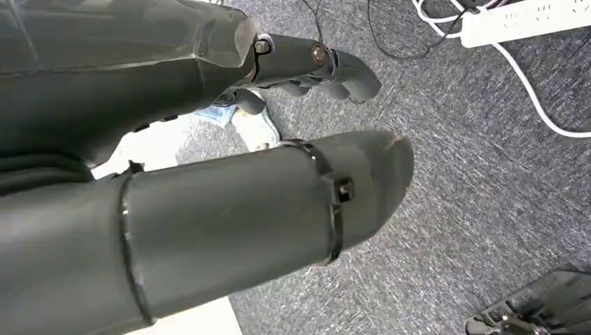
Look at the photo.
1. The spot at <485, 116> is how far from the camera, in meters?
Approx. 0.573 m.
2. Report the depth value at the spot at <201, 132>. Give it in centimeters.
Approx. 155.5 cm.
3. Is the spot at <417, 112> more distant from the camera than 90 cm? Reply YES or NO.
NO.
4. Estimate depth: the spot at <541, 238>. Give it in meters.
Approx. 0.508 m.
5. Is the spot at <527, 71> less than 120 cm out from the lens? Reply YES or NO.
YES.
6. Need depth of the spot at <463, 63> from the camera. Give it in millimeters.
Approx. 604 mm.
